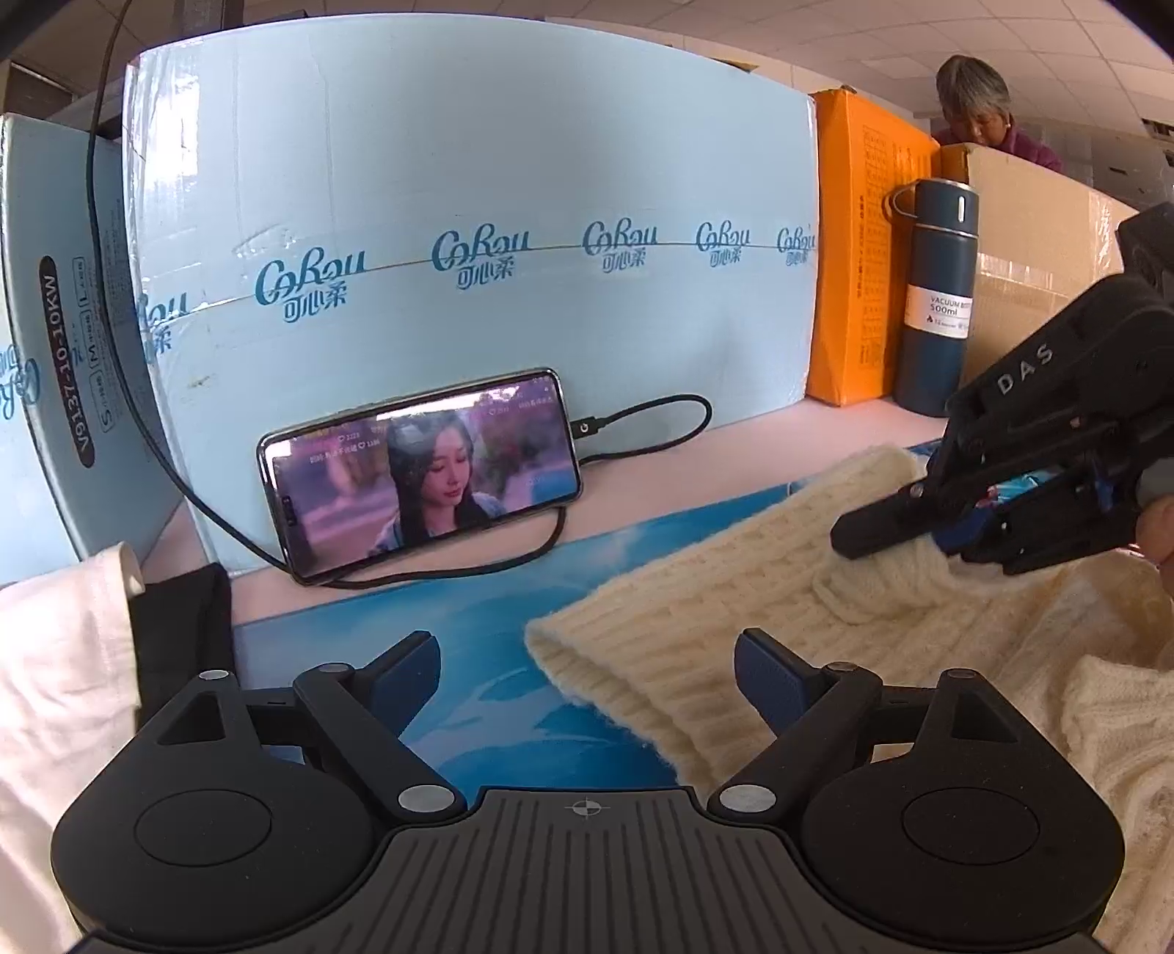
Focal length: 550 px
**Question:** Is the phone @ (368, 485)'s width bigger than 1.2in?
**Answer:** yep

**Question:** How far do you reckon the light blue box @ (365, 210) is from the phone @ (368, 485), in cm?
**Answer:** 13.3cm

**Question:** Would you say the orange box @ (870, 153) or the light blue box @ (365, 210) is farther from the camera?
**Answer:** the orange box

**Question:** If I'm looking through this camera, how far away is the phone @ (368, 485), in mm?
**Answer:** 249mm

